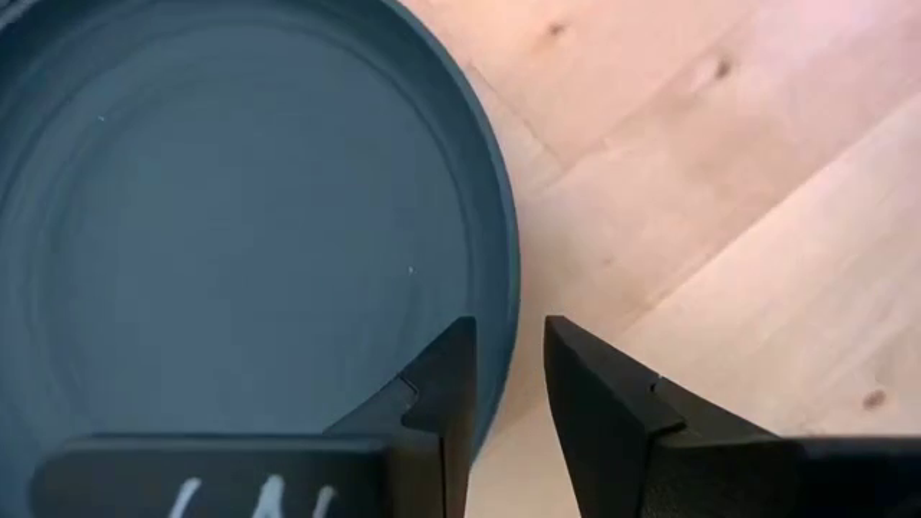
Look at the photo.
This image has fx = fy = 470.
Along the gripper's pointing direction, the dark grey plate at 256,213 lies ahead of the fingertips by 5.4 cm.
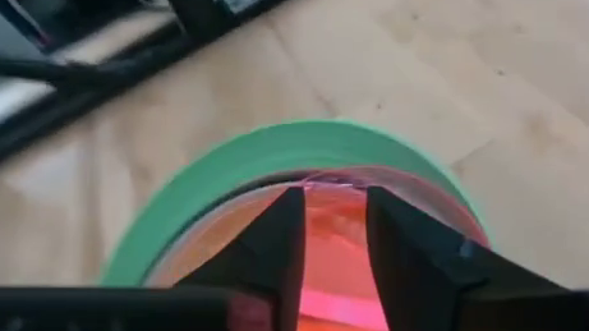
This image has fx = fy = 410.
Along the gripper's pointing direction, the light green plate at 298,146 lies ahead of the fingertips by 17.8 cm.
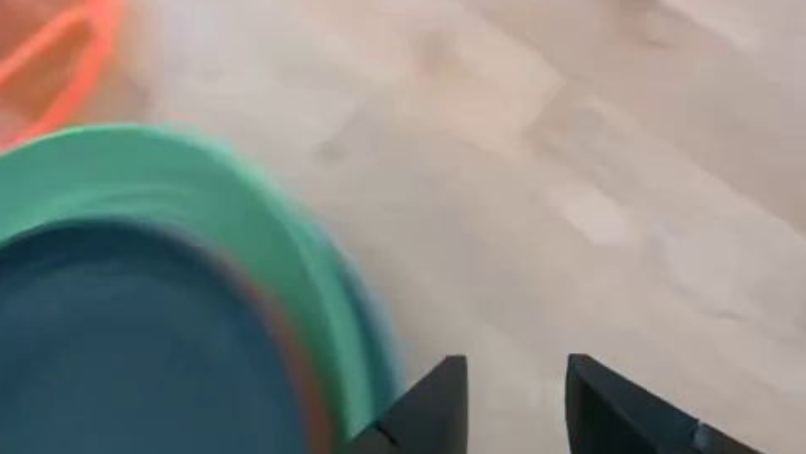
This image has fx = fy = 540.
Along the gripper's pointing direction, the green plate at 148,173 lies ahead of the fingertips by 10.8 cm.
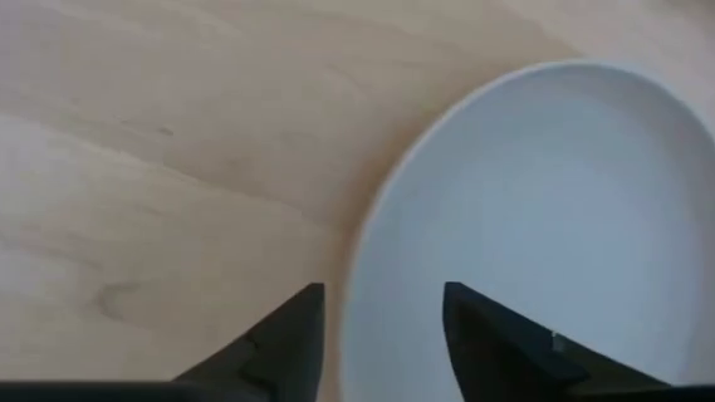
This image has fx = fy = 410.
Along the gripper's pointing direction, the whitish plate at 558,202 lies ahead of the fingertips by 6.0 cm.
